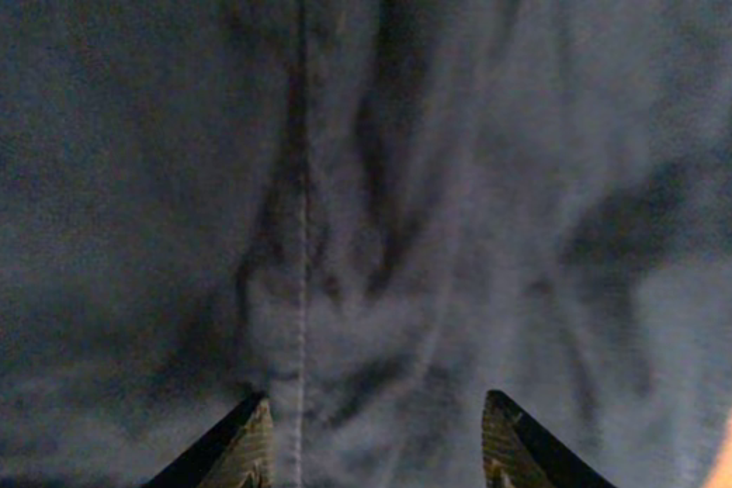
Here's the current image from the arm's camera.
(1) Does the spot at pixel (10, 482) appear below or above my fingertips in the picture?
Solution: below
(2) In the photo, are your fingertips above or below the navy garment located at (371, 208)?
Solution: below
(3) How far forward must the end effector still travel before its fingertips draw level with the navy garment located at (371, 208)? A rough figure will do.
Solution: 4 cm
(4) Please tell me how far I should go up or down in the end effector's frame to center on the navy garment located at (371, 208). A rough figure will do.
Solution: up by 3 cm
